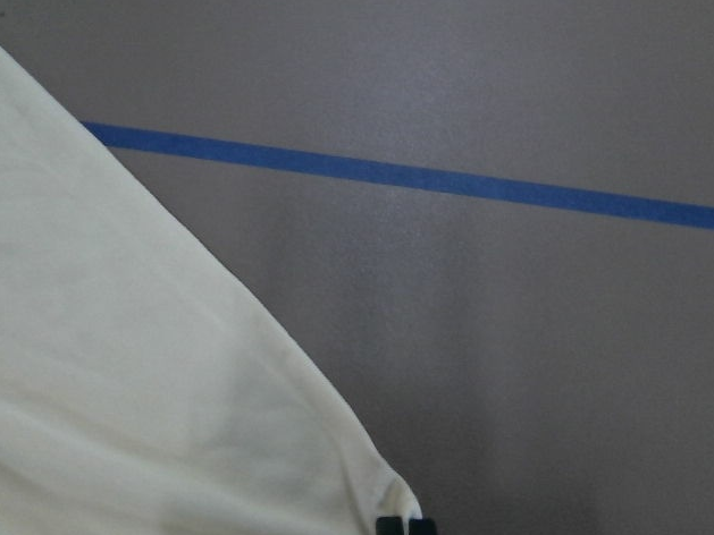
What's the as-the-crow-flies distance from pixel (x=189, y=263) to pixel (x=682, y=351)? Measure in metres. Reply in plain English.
Measured point to point, pixel (x=189, y=263) and pixel (x=682, y=351) are 0.179 meters apart.
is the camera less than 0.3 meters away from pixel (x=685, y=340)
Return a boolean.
true
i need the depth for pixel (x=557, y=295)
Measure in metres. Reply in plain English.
The z-distance from the camera to pixel (x=557, y=295) is 0.192 meters.
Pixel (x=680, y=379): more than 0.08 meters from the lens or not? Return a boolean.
true
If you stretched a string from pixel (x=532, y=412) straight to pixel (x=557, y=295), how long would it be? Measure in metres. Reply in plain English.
The direct distance between pixel (x=532, y=412) and pixel (x=557, y=295) works out to 0.044 meters.
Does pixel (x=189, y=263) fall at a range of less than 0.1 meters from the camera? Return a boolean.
false
